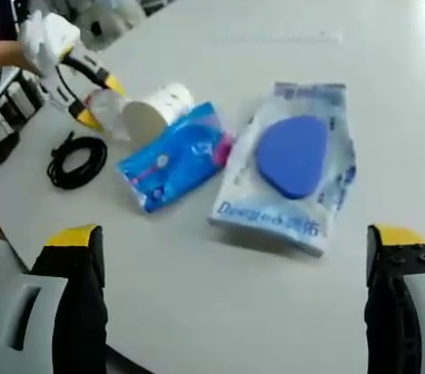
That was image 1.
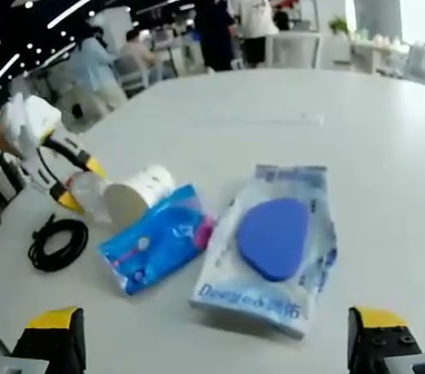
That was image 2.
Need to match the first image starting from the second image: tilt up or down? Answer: down
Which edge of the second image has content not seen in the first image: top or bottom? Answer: top
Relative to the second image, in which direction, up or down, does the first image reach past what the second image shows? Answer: down
